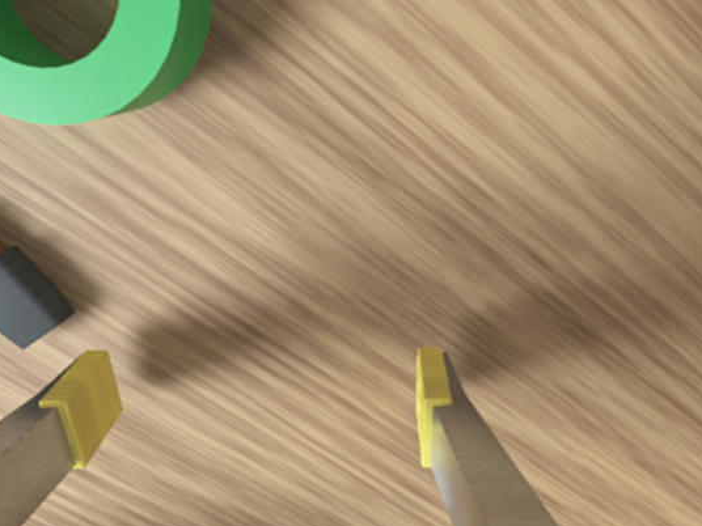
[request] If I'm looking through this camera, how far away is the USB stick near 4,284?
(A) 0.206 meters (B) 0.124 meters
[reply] (B) 0.124 meters
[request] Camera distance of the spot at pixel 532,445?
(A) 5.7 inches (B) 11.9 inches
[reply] (A) 5.7 inches
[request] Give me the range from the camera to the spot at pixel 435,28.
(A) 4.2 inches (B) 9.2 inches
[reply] (A) 4.2 inches
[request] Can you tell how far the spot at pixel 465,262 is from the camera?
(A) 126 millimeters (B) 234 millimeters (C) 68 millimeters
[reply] (A) 126 millimeters
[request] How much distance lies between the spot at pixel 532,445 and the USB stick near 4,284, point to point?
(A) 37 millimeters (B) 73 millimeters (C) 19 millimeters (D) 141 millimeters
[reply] (D) 141 millimeters
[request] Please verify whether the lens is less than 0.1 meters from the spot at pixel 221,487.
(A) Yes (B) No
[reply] (B) No
